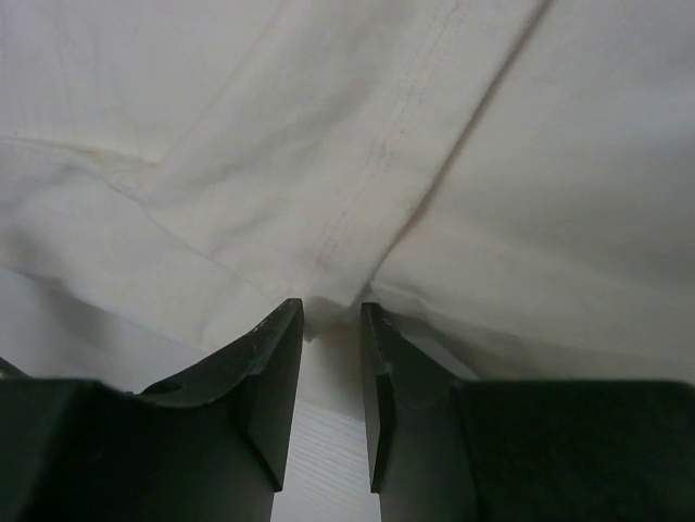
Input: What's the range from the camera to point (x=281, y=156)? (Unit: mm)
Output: In camera coordinates, point (x=281, y=156) has a depth of 149 millimeters.
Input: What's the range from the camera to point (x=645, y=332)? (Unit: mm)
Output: In camera coordinates, point (x=645, y=332) has a depth of 105 millimeters.
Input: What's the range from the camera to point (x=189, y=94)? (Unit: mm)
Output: In camera coordinates, point (x=189, y=94) has a depth of 169 millimeters.
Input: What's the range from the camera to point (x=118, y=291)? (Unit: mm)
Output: In camera coordinates, point (x=118, y=291) has a depth of 258 millimeters.
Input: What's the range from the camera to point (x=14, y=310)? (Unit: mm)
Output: In camera coordinates, point (x=14, y=310) has a depth of 398 millimeters.
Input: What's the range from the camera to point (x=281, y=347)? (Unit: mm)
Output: In camera coordinates, point (x=281, y=347) has a depth of 109 millimeters.
